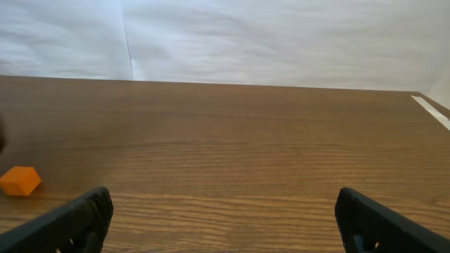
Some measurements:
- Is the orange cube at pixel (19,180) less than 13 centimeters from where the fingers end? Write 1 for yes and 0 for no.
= 0
